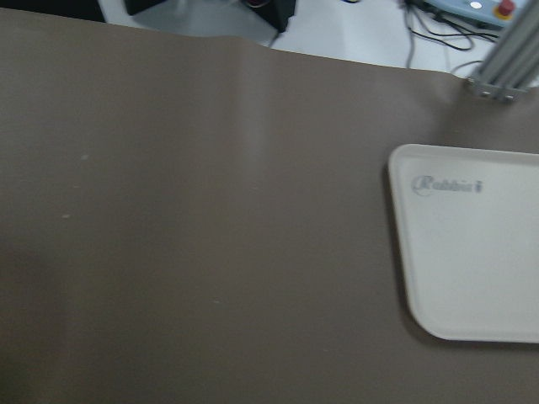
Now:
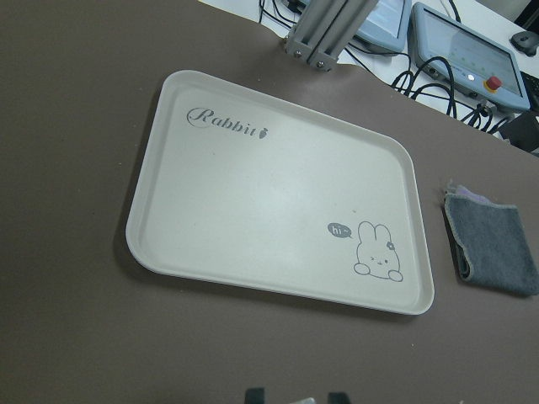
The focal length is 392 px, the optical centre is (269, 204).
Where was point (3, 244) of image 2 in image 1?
[330, 332]
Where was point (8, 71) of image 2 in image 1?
[279, 189]
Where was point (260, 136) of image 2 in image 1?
[477, 190]
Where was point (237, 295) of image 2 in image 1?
[503, 344]
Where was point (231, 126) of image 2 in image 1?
[449, 187]
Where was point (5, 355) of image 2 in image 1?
out of view
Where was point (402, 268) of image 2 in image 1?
out of view
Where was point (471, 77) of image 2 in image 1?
out of view
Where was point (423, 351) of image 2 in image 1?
out of view
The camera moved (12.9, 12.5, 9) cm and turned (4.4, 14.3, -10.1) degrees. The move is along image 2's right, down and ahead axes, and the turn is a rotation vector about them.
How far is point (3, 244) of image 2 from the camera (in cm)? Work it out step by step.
In image 1: (330, 332)
Lens distortion: small
With the camera's turn undone = (330, 332) rotated by (-4.4, -14.3, 10.1) degrees = (206, 366)
Parallax in x = 206 - 3 = 203 px
Pixels from centre = 206 - 269 = -63 px
Depth = (focal length · move right - pixels from centre · move ahead) / parallax = (392 · 12.9 - (-63) · 9) / 203 = (5056.8 - (-567)) / 203 = 5623.8 / 203 = 27.7 cm
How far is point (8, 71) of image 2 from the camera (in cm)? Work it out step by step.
In image 1: (279, 189)
Lens distortion: small
With the camera's turn undone = (279, 189) rotated by (-4.4, -14.3, 10.1) degrees = (180, 212)
Parallax in x = 180 - 8 = 172 px
Pixels from centre = 180 - 269 = -89 px
Depth = (focal length · move right - pixels from centre · move ahead) / parallax = (392 · 12.9 - (-89) · 9) / 172 = (5056.8 - (-801)) / 172 = 5857.8 / 172 = 34.1 cm
